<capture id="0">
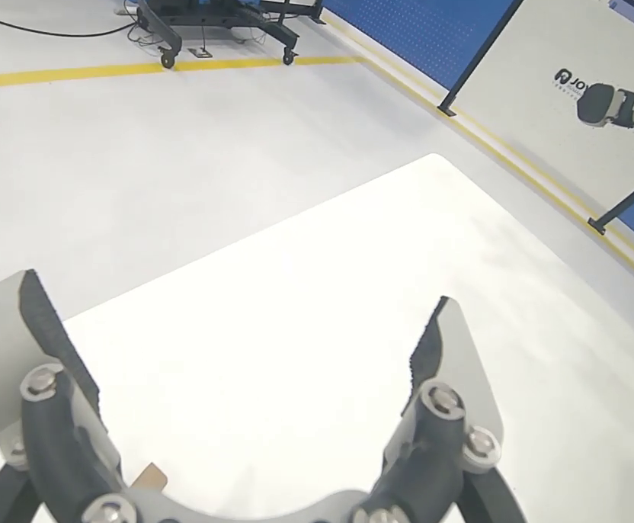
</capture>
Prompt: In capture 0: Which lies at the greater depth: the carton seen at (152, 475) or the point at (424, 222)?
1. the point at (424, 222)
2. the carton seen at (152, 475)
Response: 1

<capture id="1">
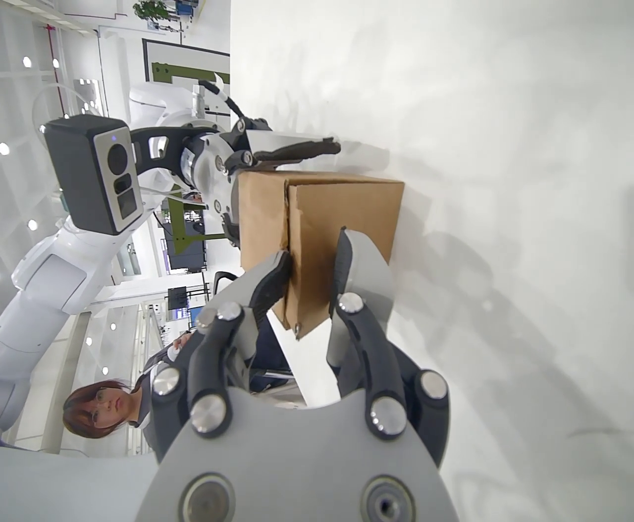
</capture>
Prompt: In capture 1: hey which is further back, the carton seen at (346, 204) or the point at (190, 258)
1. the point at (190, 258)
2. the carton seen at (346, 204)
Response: 1

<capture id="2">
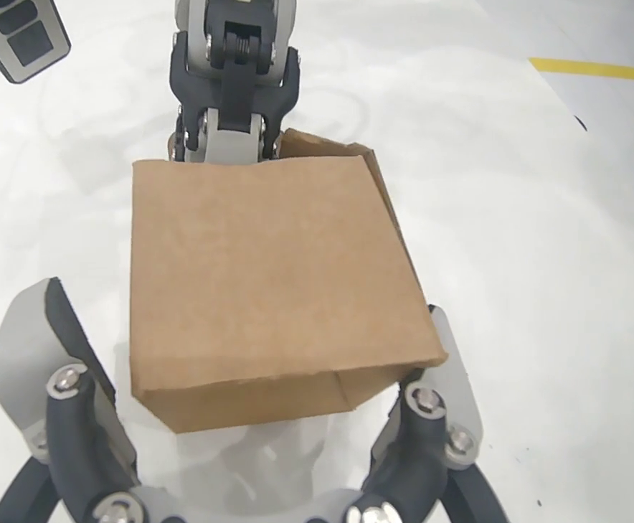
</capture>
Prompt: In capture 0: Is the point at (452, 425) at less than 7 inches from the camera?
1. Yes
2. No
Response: 1

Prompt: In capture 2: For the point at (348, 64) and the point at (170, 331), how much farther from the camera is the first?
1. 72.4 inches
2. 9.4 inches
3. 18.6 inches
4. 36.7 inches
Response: 2

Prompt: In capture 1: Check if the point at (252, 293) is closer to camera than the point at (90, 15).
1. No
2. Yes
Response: 2

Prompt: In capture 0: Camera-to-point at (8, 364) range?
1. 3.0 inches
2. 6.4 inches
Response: 1

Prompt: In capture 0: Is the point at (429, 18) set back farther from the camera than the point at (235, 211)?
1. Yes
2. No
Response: 1

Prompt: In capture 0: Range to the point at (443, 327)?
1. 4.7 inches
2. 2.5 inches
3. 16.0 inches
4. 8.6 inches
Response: 1

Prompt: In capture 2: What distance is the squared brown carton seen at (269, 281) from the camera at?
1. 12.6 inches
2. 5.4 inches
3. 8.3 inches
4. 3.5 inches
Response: 4

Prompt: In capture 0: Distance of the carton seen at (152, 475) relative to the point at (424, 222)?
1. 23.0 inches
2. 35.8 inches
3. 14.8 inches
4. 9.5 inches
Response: 1

